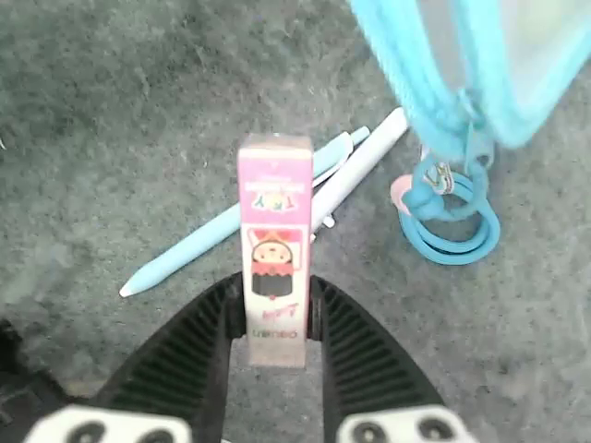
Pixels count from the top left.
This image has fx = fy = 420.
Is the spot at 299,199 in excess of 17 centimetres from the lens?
nope

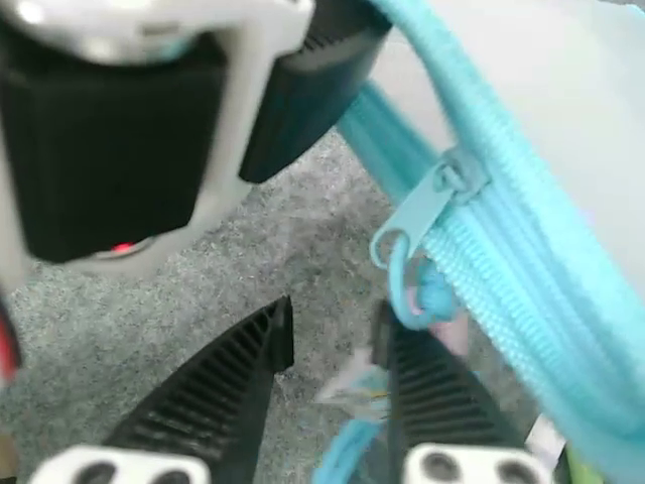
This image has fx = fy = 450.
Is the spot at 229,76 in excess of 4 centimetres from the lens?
yep

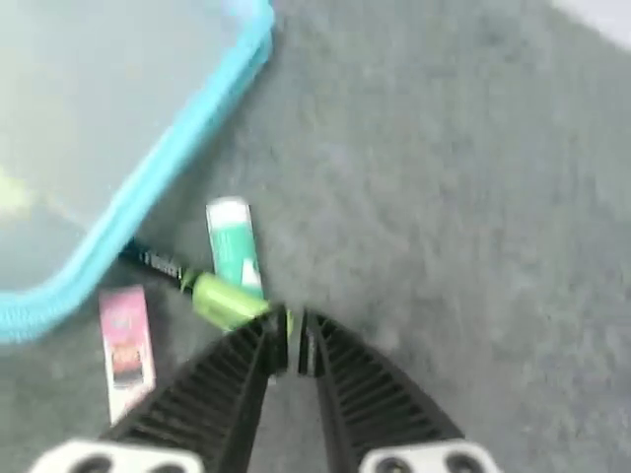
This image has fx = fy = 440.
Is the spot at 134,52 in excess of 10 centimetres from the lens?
yep

